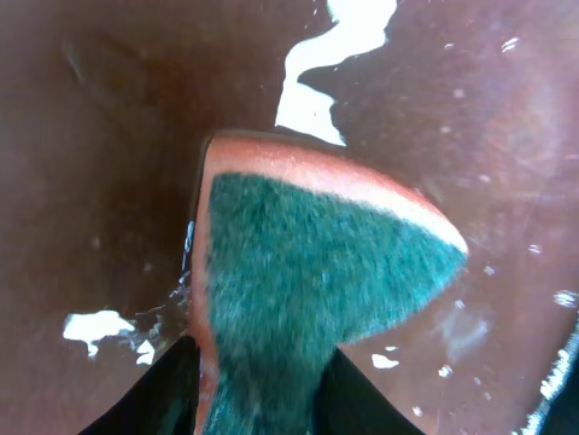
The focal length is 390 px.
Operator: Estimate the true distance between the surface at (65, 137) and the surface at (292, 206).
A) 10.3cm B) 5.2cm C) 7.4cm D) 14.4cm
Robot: B)
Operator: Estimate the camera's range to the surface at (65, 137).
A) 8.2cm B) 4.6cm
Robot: A)
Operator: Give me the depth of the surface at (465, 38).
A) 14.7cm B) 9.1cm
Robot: B)
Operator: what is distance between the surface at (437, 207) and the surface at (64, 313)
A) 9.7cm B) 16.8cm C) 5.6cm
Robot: A)
